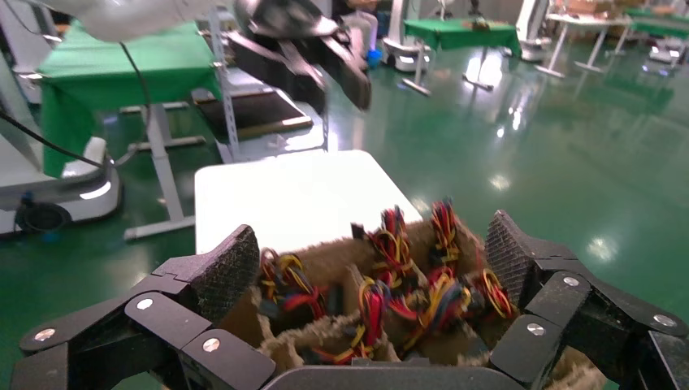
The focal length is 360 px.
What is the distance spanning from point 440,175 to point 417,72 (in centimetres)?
152.9

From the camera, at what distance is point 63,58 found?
1.327 metres

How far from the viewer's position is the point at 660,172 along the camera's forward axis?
2298mm

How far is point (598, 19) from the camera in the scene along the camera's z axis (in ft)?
13.126

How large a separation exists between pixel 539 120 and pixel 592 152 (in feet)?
1.826

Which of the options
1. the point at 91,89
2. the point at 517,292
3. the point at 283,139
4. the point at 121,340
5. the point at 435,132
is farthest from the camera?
the point at 435,132

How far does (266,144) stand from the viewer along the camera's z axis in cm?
173.9

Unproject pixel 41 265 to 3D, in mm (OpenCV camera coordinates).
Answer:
(-1310, 284, 1502)

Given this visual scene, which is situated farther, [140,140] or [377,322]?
[140,140]

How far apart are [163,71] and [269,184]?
66.4 centimetres

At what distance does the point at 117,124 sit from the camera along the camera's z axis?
2.669m

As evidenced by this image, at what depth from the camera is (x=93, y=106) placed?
1277mm

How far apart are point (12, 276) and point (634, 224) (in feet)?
9.717

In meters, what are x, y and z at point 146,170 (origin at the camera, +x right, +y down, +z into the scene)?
(-1.210, -0.174, 2.129)

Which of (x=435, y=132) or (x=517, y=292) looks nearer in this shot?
(x=517, y=292)

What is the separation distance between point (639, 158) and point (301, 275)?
2923 millimetres

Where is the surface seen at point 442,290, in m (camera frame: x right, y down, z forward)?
(0.101, 0.097, 0.375)

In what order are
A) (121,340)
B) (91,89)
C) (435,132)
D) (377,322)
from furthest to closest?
1. (435,132)
2. (91,89)
3. (377,322)
4. (121,340)

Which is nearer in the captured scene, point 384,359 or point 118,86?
point 384,359

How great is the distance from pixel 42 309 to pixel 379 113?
2.501 meters

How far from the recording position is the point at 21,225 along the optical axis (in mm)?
1570

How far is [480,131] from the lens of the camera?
2.763 metres

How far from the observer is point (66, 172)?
1587 mm
